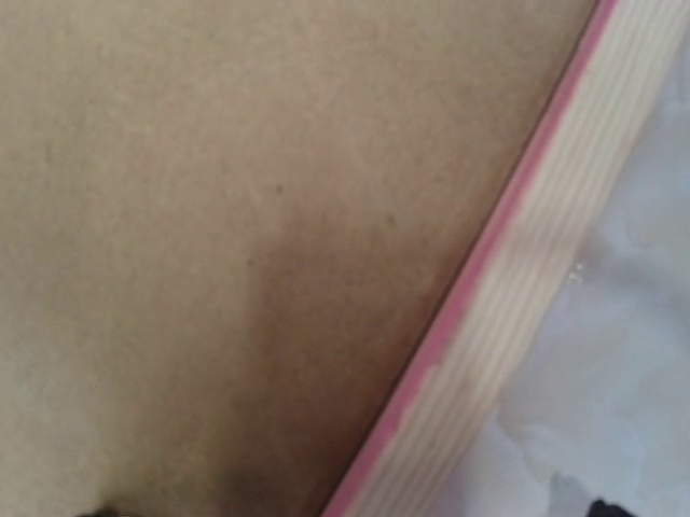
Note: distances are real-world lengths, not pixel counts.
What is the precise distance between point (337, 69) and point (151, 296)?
5.1cm

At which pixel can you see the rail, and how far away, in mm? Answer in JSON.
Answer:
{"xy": [539, 280], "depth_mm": 88}

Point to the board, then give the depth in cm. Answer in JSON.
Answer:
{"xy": [217, 215], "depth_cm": 9.2}

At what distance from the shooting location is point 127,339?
0.092m

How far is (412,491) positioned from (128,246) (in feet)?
0.212

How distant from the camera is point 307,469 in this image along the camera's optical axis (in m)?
0.098

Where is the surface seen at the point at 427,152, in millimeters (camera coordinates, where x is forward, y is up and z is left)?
(94, 18, -15)

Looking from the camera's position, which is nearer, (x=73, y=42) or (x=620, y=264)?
(x=73, y=42)

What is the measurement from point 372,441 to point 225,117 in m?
0.061

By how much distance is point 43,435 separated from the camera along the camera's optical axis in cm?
9.3

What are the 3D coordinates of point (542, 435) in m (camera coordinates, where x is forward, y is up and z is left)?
(0.110, -0.038, -0.043)

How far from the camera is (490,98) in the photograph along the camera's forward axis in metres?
0.094

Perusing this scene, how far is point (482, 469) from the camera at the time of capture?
10.9 cm

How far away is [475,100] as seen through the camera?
0.307ft

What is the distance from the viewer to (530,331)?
89 millimetres

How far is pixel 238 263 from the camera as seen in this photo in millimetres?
93

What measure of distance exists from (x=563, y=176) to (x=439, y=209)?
22 millimetres
